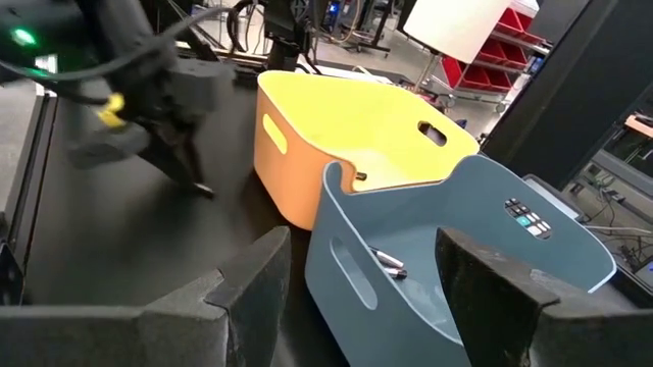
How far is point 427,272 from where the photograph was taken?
15.29 inches

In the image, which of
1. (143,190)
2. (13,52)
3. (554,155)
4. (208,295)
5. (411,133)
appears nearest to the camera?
(208,295)

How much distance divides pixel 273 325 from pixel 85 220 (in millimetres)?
308

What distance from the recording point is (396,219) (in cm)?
39.7

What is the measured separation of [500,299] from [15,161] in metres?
0.448

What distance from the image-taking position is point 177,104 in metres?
0.300

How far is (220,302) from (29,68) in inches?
11.23

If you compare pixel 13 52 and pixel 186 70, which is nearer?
pixel 13 52

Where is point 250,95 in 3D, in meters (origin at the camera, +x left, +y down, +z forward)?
(0.148, -0.168, 0.616)

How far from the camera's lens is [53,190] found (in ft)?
1.052

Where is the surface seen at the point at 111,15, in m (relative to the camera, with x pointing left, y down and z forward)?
(0.174, -0.135, 0.260)

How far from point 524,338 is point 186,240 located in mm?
320

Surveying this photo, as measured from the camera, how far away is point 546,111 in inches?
54.93

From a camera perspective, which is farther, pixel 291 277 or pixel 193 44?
pixel 193 44

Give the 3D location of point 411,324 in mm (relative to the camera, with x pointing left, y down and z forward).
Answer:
(-49, 83, 197)

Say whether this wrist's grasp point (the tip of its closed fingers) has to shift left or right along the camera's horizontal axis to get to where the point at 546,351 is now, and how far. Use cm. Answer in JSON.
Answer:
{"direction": "right", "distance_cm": 2.7}

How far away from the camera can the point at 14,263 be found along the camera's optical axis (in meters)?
0.249

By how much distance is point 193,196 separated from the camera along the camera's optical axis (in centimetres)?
37.5

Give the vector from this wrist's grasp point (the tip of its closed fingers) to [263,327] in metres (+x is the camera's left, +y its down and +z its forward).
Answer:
(0.026, 0.015, -0.032)

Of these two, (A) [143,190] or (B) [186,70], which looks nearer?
(B) [186,70]

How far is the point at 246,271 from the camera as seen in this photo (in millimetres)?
73

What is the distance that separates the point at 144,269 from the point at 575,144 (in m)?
1.844

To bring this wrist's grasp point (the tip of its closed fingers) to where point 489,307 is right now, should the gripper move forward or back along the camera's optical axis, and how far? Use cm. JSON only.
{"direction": "back", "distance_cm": 3.5}

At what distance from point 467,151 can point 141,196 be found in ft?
1.343

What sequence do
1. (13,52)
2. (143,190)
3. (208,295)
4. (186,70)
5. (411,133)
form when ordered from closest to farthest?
1. (208,295)
2. (13,52)
3. (186,70)
4. (143,190)
5. (411,133)

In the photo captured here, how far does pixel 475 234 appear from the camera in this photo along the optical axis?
1.401ft

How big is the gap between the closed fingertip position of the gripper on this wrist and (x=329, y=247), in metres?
0.166
